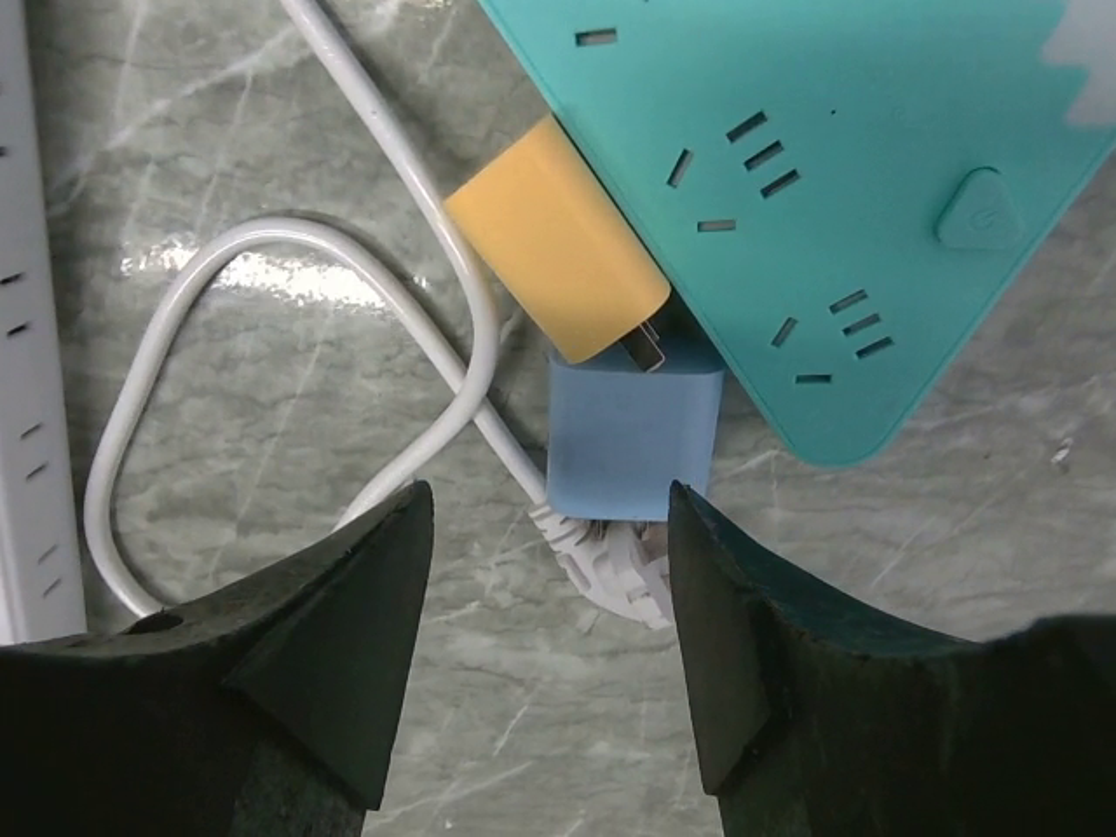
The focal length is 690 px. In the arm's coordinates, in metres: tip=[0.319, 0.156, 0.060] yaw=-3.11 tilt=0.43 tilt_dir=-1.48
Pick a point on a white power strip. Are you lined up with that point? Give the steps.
White power strip: at (40, 574)
Going straight down, the gripper lands at: (552, 450)
Gap right in the picture ≈ -0.152 m
Gap up in the picture ≈ -0.046 m
Picture right, in the arm's axes = (cos(yaw), sin(yaw)) = (cos(-3.11), sin(-3.11)) = (-1.000, -0.032)
Picture up, in the arm's axes = (-sin(yaw), cos(yaw)) = (0.032, -1.000)
Move = gap right * picture right + gap up * picture up = -0.152 * (-1.000, -0.032) + (-0.046) * (0.032, -1.000) = (0.151, 0.051) m
New position = tip + move = (0.319, 0.156) + (0.151, 0.051) = (0.470, 0.207) m
Length of the move = sqrt(0.151^2 + 0.051^2) = 0.159 m
Lined up (within 0.02 m)? 0.159 >= 0.02, so no
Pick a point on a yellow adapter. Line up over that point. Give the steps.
Yellow adapter: at (536, 213)
Going straight down, the gripper lands at: (552, 450)
Gap right in the picture ≈ -0.001 m
Gap up in the picture ≈ 0.059 m
Picture right, in the arm's axes = (cos(yaw), sin(yaw)) = (cos(-3.11), sin(-3.11)) = (-1.000, -0.032)
Picture up, in the arm's axes = (-sin(yaw), cos(yaw)) = (0.032, -1.000)
Move = gap right * picture right + gap up * picture up = -0.001 * (-1.000, -0.032) + 0.059 * (0.032, -1.000) = (0.003, -0.059) m
New position = tip + move = (0.319, 0.156) + (0.003, -0.059) = (0.322, 0.097) m
Length of the move = sqrt(0.003^2 + (-0.059)^2) = 0.059 m
Lined up to begin with (within 0.02 m)? 0.059 >= 0.02, so no
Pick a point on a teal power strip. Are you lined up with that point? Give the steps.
Teal power strip: at (839, 173)
Going straight down, the gripper lands at: (552, 450)
Gap right in the picture ≈ 0.056 m
Gap up in the picture ≈ 0.066 m
Picture right, in the arm's axes = (cos(yaw), sin(yaw)) = (cos(-3.11), sin(-3.11)) = (-1.000, -0.032)
Picture up, in the arm's axes = (-sin(yaw), cos(yaw)) = (0.032, -1.000)
Move = gap right * picture right + gap up * picture up = 0.056 * (-1.000, -0.032) + 0.066 * (0.032, -1.000) = (-0.054, -0.068) m
New position = tip + move = (0.319, 0.156) + (-0.054, -0.068) = (0.265, 0.088) m
Length of the move = sqrt((-0.054)^2 + (-0.068)^2) = 0.087 m
Lined up (within 0.02 m)? 0.087 >= 0.02, so no
